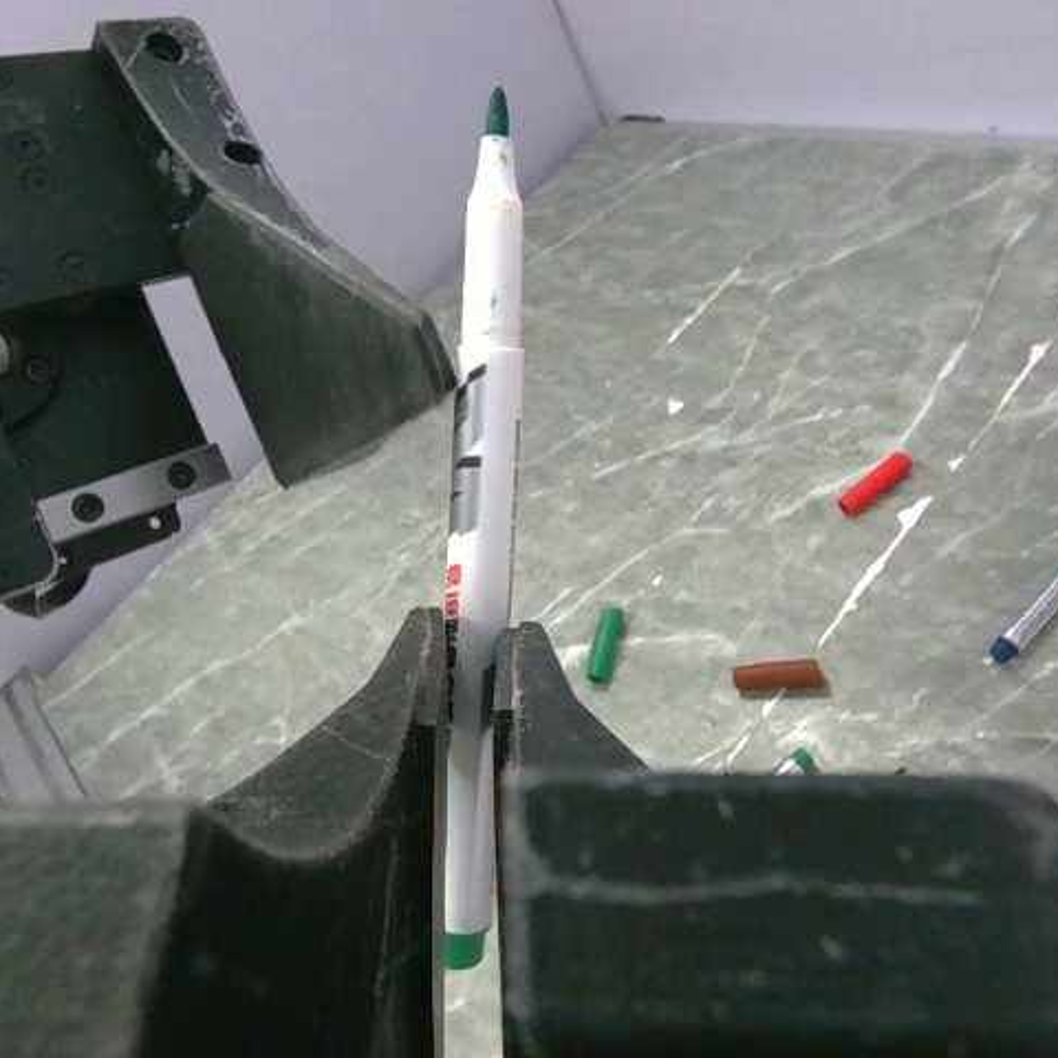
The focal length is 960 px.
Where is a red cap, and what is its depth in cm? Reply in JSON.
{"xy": [893, 468], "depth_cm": 49.5}
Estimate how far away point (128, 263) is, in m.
0.194
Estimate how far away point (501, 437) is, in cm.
13.8
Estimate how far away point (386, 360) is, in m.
0.147
